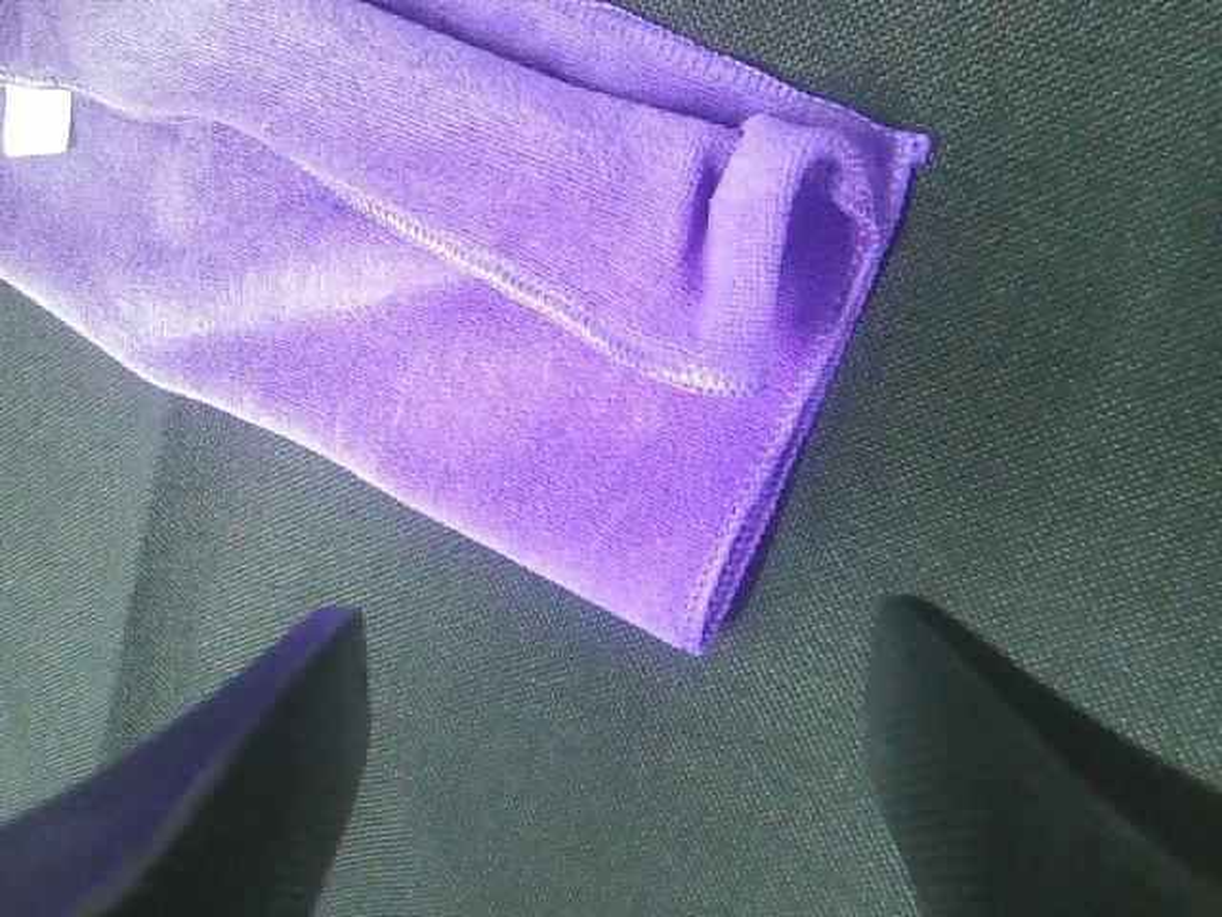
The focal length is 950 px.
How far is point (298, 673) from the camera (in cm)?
9.7
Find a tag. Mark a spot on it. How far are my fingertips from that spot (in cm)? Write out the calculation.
Where the fingertips would meet: at (613, 674), depth ≈ 12.0 cm
Tag: at (35, 113), depth ≈ 27.0 cm
Forward = object depth - fingertip depth = 27.0 - 12.0 = 15.0 cm
Right of the fingertips ≈ -16.1 cm
Down from the fingertips ≈ -11.9 cm
Straight-line distance = sqrt(forward^2 + right^2 + down^2) = sqrt(15.0^2 + (-16.1)^2 + (-11.9)^2) = 25.0 cm
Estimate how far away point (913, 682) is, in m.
0.10
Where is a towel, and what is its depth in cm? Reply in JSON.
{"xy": [531, 258], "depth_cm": 22.0}
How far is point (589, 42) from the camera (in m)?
0.22
